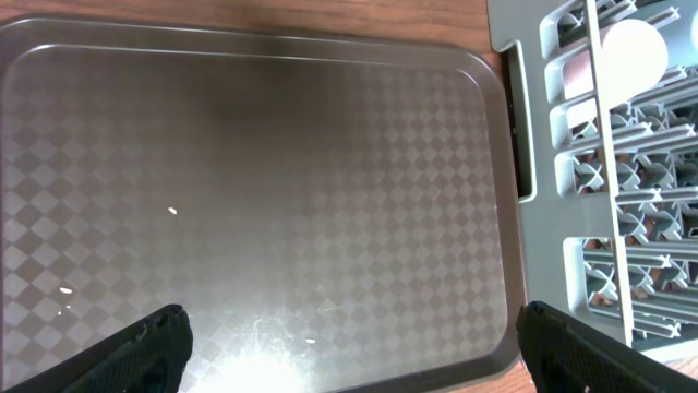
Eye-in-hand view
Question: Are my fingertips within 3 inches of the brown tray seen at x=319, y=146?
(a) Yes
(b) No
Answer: (b) No

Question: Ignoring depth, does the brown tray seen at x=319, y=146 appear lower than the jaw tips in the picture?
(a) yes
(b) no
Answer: (b) no

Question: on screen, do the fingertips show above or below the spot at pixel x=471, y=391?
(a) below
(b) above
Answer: (b) above

